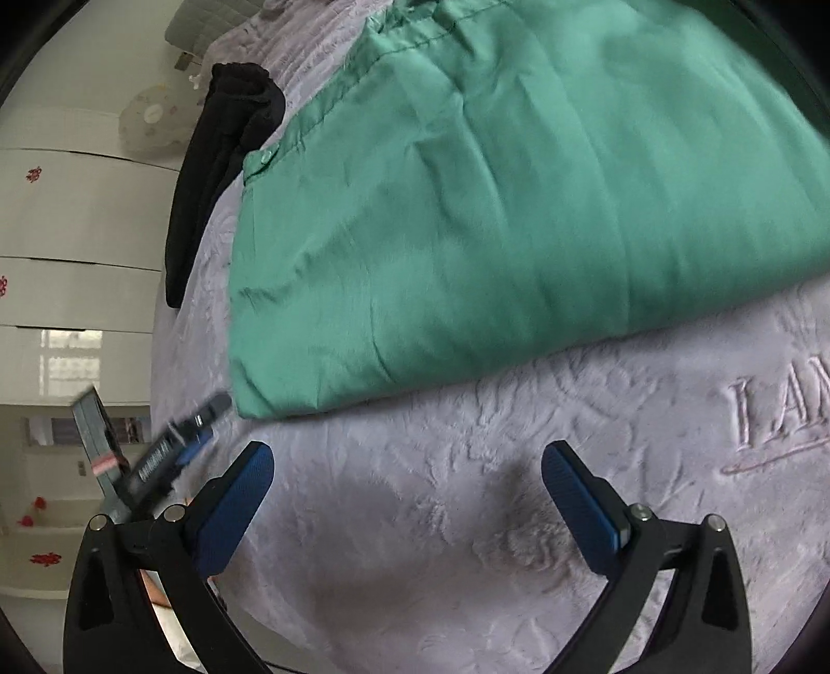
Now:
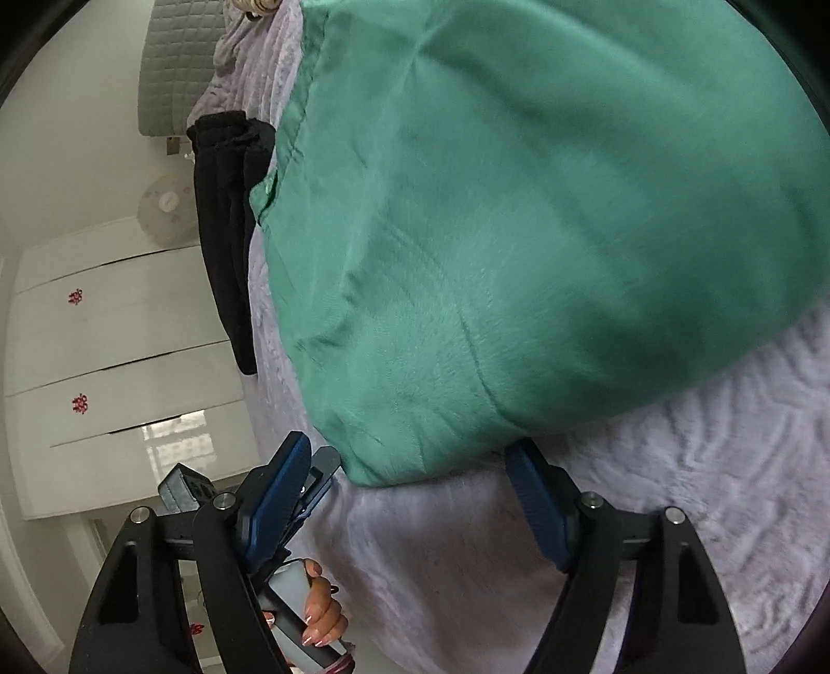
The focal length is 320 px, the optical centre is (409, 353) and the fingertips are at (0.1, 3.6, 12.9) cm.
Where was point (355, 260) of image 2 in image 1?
[314, 246]
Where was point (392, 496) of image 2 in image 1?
[279, 430]
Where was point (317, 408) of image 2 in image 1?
[238, 348]
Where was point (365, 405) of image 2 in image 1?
[281, 350]
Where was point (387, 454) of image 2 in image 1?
[286, 390]
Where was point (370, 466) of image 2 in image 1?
[267, 399]
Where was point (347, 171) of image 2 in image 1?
[332, 181]
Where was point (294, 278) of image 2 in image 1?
[258, 239]
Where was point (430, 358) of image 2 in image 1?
[343, 325]
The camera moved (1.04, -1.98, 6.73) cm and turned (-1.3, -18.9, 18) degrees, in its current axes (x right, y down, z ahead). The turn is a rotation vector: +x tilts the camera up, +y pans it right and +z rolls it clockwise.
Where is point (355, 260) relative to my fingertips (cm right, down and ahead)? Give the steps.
In image 1: (314, 246)
Lens distortion: too large to triangulate
Depth: about 14.7 cm
Right of the camera: about -2.6 cm
Down from the camera: about -4.4 cm
From the fingertips = (right, down, depth) - fingertips = (-2.6, -4.4, 14.7) - (0.1, 3.6, 12.9) = (-2.7, -8.0, 1.8) cm
Is that point where the fingertips would close? no
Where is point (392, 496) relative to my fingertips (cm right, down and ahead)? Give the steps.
In image 1: (279, 430)
Lens distortion: small
Corrected for the turn = (279, 430) rotated by (1.3, 18.9, -18) degrees = (416, 436)
Disparity in y = 436 - 496 = -60 px
Pixels from centre = 436 - 353 = 83 px
Depth = (focal length * move down - pixels from centre * move ahead) / disparity = (320 * (-1.98) - 83 * 6.73) / (-60) = (-633.6 - 558.59) / (-60) = -1192.19 / (-60) = 19.9 cm
Right of the camera: about -1.1 cm
Down from the camera: about 9.6 cm
From the fingertips = (right, down, depth) - fingertips = (-1.1, 9.6, 19.9) - (0.1, 3.6, 12.9) = (-1.2, 6.0, 7.0) cm
Is that point where the fingertips would close? no
